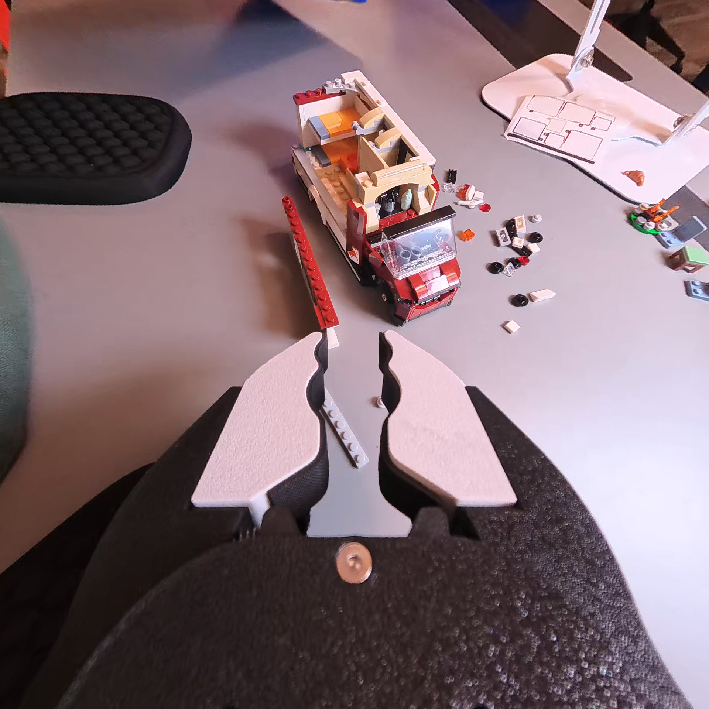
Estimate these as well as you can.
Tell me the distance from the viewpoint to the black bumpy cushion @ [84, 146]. 25.3 centimeters from the camera.
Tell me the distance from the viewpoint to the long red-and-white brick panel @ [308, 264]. 19.7 centimeters from the camera.
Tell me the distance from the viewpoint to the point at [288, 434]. 7.8 centimeters from the camera.
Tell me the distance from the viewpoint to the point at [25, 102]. 27.1 centimeters from the camera.
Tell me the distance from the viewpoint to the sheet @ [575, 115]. 31.4 centimeters from the camera.
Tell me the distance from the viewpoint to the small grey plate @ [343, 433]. 18.8 centimeters from the camera.
